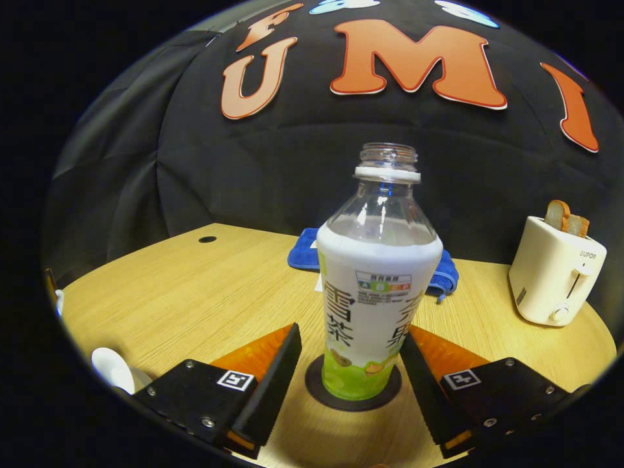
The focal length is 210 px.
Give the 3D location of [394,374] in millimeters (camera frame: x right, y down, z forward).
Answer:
(68, 147, 139)

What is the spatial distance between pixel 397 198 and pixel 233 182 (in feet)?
1.89

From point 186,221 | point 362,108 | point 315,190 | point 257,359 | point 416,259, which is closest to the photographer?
point 416,259

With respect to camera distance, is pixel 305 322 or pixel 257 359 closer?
pixel 257 359

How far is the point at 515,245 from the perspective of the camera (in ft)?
0.94

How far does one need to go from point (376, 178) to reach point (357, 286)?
0.160 feet

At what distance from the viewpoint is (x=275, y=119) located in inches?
17.48

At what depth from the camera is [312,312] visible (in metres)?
0.26

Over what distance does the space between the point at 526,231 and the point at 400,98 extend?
37.5 cm

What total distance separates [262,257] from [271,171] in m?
0.25

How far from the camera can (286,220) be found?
540mm

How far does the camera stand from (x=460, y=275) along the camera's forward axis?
0.31 metres

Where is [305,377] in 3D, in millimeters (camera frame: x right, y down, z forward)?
(-13, 148, 148)

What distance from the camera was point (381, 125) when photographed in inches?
13.03

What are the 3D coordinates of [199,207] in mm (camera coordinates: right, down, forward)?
(-394, -106, 642)

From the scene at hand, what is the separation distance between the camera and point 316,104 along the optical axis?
1.232 ft

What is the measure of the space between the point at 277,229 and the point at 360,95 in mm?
424

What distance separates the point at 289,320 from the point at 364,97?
1.489 feet

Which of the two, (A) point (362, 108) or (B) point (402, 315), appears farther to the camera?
(A) point (362, 108)

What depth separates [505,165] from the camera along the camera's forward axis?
0.775 feet

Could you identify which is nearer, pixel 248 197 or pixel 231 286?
pixel 231 286

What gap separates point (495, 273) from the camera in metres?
0.29

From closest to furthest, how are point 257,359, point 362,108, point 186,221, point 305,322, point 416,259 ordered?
point 416,259 < point 257,359 < point 305,322 < point 362,108 < point 186,221
